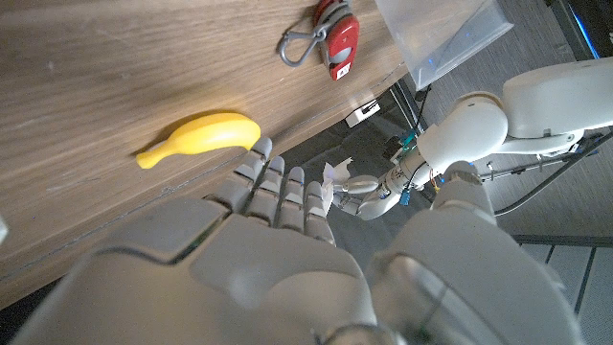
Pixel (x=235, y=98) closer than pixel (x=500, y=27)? no
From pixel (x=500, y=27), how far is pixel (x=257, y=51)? About 0.187 metres, straight-line.
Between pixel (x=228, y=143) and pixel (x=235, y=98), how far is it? Approximately 0.046 metres.
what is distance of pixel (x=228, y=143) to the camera I'd say 0.241 metres.
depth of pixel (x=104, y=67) The depth is 0.117 metres.
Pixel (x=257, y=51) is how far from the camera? Somewhere near 0.180 metres.
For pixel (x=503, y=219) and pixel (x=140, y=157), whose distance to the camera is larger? Pixel (x=503, y=219), it's more distant.
